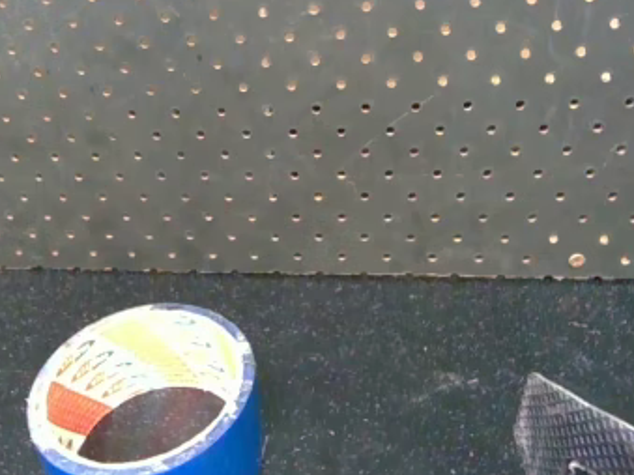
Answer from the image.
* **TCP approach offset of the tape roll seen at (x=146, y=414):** 13.0 centimeters
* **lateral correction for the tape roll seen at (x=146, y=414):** Left
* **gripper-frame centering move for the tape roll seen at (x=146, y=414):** Left by 4.4 centimeters, down by 15.0 centimeters
